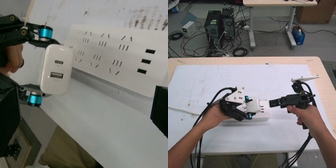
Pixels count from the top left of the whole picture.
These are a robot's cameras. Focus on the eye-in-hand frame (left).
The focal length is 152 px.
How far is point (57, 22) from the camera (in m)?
0.42
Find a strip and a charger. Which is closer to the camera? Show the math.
Strip: at (131, 59), depth: about 21.5 cm
Charger: at (56, 70), depth: about 14.2 cm
Compare the depths: 14.2 < 21.5
Closer: charger
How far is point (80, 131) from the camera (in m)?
0.29
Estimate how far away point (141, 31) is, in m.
0.21
